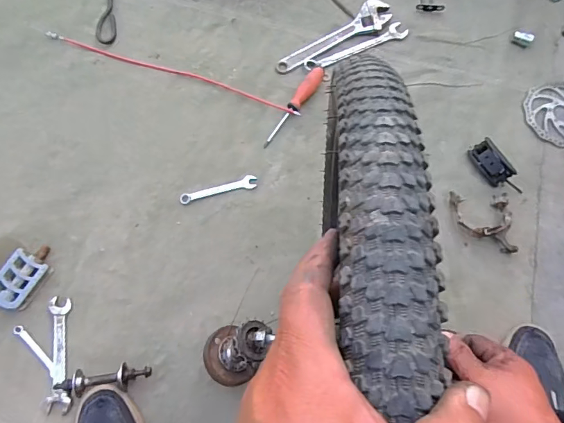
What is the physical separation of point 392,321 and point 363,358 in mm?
19

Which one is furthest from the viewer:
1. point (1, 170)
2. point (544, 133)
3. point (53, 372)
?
point (544, 133)

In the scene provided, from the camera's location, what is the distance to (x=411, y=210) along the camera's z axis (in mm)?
194

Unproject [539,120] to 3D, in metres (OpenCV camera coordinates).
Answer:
(0.514, -0.182, 0.842)

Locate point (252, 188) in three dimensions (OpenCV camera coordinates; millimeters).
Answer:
(-54, -43, 773)

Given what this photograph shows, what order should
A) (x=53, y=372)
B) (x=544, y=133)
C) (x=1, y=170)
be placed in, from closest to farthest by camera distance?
1. (x=53, y=372)
2. (x=1, y=170)
3. (x=544, y=133)

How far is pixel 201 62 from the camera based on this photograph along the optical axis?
2.803 feet

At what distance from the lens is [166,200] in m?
0.758

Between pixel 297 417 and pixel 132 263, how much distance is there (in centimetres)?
62.4

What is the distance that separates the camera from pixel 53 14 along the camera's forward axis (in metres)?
0.848

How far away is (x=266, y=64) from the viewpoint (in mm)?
859

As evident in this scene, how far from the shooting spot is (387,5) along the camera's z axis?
0.902 metres

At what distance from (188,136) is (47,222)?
0.288 m

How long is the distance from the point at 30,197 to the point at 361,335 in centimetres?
73.6

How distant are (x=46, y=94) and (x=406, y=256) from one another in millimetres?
832

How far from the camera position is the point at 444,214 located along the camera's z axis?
2.485 feet

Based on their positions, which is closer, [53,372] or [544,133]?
[53,372]

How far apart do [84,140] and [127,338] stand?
37.0 centimetres

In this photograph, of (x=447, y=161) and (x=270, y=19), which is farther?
(x=270, y=19)

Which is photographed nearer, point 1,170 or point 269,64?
point 1,170

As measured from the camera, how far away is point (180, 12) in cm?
88.5

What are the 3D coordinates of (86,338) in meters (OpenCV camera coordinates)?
(-0.316, 0.206, 0.681)

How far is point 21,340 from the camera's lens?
2.190ft
